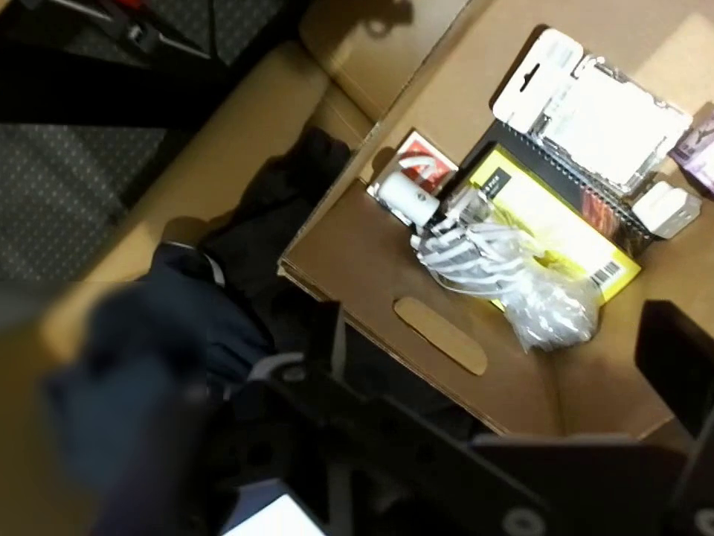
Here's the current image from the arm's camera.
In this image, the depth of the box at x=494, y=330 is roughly 570 mm.
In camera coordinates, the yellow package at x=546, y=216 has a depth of 570 mm.
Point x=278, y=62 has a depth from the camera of 671 mm.
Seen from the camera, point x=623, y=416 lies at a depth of 455 mm.
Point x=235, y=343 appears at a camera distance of 564 mm.
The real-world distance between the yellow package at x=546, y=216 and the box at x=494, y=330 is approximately 134 mm.
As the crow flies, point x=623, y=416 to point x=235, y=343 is 372 mm.
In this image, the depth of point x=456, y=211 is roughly 548 mm.
